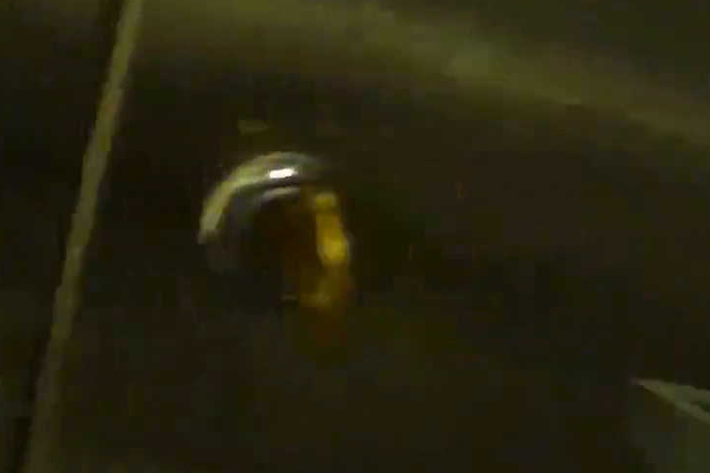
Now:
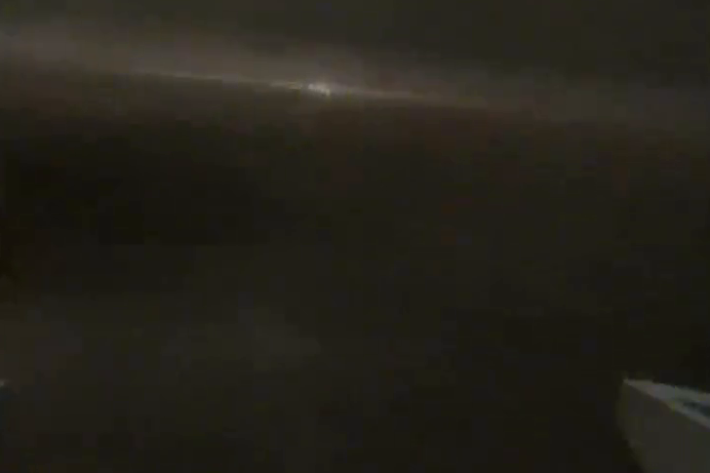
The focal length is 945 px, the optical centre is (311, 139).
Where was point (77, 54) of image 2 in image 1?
[460, 46]
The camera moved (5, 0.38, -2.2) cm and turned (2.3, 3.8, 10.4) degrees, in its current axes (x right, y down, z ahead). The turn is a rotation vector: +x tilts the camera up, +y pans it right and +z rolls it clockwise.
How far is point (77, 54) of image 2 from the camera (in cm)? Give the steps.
Same point in image 1: (460, 46)
Lens distortion: small
Without the rotation = (460, 46) rotated by (-2.3, -3.8, -10.4) degrees = (381, 65)
Disparity in x = 381 - 77 = 304 px
Pixels from centre = 381 - 311 = 70 px
Depth = (focal length * move right - pixels from centre * move ahead) / disparity = (945 * 5 - 70 * (-2.2)) / 304 = (4725 - (-154)) / 304 = 4879 / 304 = 16.0 cm
